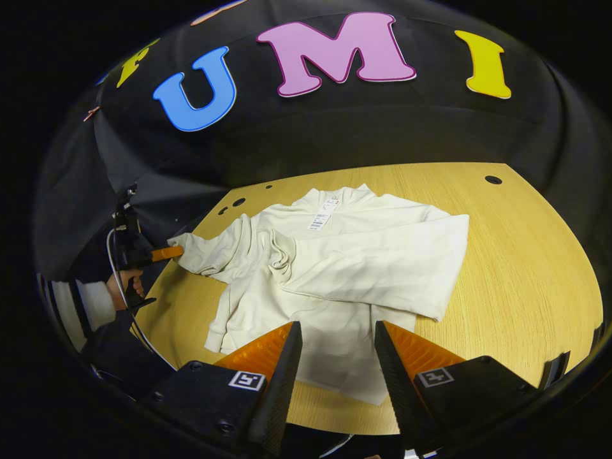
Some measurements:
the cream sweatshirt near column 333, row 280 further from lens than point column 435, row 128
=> No
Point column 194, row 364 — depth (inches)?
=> About 2.7 inches
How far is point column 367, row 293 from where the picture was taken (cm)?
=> About 25.6 centimetres
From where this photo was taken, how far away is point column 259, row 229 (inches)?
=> About 20.2 inches
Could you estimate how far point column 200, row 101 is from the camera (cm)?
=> About 44.0 centimetres
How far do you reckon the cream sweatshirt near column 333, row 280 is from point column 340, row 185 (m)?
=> About 0.382 metres
